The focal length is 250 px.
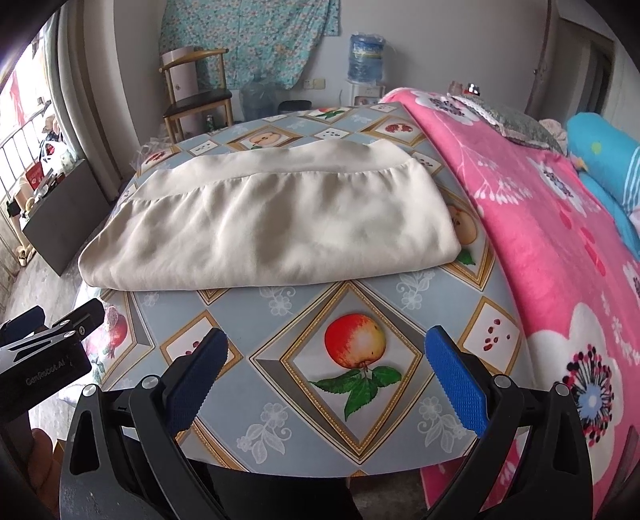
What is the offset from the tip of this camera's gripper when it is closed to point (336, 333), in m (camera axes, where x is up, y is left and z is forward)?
(-0.029, -0.008, 0.090)

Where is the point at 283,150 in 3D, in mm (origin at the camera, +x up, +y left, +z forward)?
(172, 67, 349)

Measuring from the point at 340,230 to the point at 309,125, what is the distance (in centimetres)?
38.5

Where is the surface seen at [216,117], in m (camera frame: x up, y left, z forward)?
(1.126, 0.859, 1.542)

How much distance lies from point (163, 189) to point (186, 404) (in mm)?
385

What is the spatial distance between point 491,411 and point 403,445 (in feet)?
0.473

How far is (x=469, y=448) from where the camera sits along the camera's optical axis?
142mm

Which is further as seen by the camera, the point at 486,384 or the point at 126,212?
the point at 126,212

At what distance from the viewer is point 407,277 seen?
25.5 centimetres

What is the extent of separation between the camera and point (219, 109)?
1497mm

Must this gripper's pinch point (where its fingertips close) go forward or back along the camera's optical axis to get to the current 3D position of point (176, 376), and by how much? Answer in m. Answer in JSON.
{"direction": "back", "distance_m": 0.060}

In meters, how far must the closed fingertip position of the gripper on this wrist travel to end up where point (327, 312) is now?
0.104

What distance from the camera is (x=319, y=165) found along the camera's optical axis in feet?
1.080

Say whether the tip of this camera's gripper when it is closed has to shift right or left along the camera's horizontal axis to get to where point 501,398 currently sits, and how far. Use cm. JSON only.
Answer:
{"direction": "right", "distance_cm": 5.5}

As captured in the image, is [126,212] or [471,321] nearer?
[471,321]

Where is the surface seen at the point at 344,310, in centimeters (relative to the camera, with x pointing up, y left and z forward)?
(-4.6, -1.7, 23.4)

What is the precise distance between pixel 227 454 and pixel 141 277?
20.4 cm

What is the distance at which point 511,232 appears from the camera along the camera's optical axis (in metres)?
0.286

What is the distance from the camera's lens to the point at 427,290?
0.243 metres

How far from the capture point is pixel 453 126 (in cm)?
48.7

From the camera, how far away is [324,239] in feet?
0.837

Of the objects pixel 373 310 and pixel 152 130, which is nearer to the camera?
pixel 373 310

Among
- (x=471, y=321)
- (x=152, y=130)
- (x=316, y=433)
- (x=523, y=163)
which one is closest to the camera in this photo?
(x=316, y=433)

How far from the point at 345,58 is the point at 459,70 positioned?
1009mm

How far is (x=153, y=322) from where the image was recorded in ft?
0.702

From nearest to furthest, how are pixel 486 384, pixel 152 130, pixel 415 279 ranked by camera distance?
pixel 486 384 → pixel 415 279 → pixel 152 130

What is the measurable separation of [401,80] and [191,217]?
2040 mm
